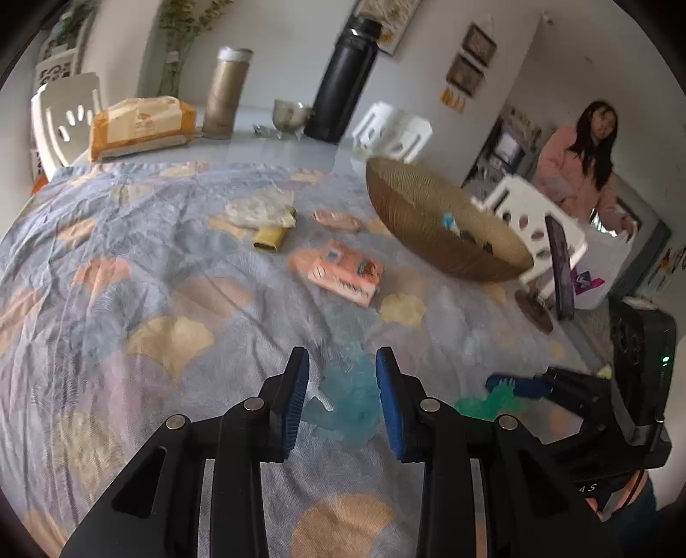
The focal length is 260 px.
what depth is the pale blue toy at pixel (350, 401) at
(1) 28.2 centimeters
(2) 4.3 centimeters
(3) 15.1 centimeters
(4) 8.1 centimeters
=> 3
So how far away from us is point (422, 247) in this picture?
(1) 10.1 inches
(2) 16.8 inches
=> 1
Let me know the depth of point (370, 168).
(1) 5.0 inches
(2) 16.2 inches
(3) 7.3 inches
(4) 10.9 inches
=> 4
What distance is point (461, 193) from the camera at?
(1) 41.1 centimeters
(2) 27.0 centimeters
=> 1
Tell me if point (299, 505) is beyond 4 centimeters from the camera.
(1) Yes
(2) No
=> 1
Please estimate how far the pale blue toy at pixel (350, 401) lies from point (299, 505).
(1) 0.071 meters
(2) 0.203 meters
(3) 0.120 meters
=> 1
